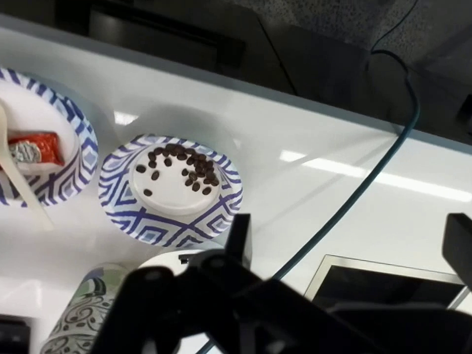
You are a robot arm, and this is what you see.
Q1. If you cut the photo in half but wanted to keep the red ketchup packet at (34, 148), which half would you keep, right or left?
(a) right
(b) left
A1. (b)

Q2. Would a person facing the camera need to reach to their right to get the blue-and-white patterned dish at (158, 229)?
(a) no
(b) yes
A2. (b)

